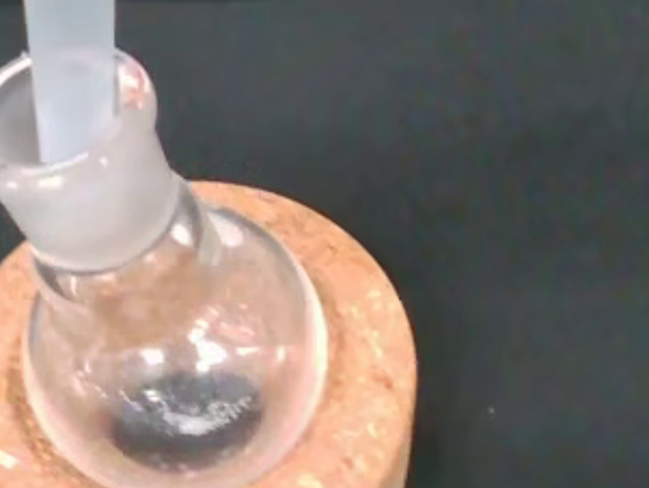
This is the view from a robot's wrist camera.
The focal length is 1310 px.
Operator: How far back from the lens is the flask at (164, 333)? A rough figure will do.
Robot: It's about 20 centimetres away.
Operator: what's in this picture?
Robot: a clear round glass flask sits on a cork ring against a dark background, with a pale translucent piece poking into its neck from above.
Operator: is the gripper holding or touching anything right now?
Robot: can't tell, since no gripper fingers are clearly in view, though a pale translucent piece comes in from the top edge and might be held by it.
